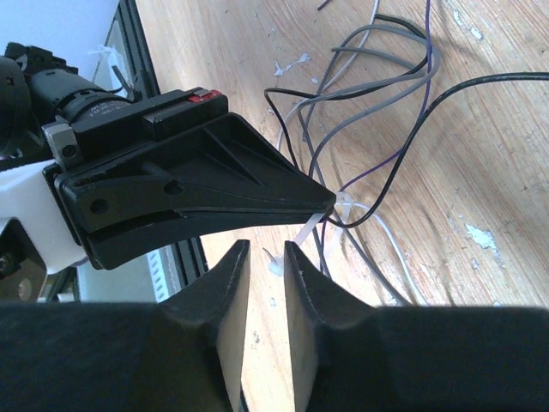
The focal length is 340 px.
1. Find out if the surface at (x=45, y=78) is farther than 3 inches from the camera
yep
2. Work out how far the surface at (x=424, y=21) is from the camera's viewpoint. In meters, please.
That's 0.195 meters.
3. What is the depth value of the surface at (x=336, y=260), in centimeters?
The camera is 23.7 centimeters from the surface at (x=336, y=260).
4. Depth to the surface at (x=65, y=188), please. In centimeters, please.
That's 14.1 centimeters.
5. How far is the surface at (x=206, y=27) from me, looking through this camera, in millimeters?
It's roughly 381 millimeters from the lens.
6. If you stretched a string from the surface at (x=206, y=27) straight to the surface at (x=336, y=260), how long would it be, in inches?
roughly 12.1 inches
